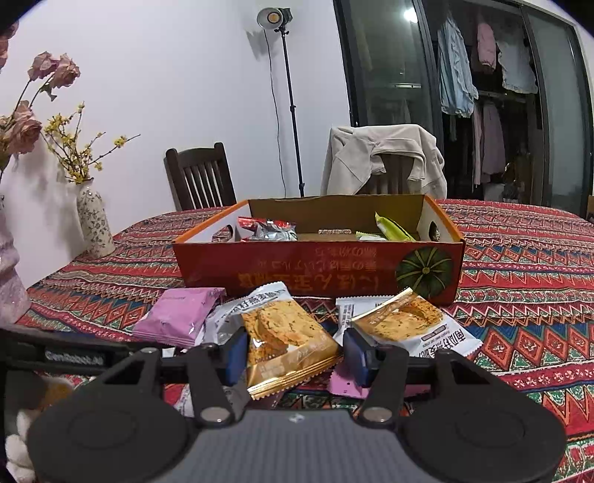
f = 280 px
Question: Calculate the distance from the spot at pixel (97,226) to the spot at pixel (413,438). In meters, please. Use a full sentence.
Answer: The distance from the spot at pixel (97,226) to the spot at pixel (413,438) is 0.695 meters.

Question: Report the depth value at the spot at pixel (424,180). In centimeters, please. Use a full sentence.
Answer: The estimated depth of the spot at pixel (424,180) from the camera is 107.8 centimeters.

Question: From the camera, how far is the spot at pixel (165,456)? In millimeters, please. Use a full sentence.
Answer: The spot at pixel (165,456) lies at roughly 38 millimeters from the camera.

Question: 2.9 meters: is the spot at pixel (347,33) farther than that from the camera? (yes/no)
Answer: no

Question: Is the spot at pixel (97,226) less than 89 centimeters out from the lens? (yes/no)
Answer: yes

